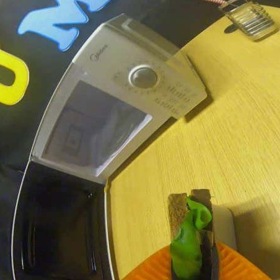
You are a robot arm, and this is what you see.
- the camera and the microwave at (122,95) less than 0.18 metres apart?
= No
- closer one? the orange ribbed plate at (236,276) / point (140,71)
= orange ribbed plate at (236,276)
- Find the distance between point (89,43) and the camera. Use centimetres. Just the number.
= 25.7
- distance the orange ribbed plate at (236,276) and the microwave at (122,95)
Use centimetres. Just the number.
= 33.6
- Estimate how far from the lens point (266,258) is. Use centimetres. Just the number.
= 13.0
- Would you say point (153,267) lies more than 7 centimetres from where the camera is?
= Yes
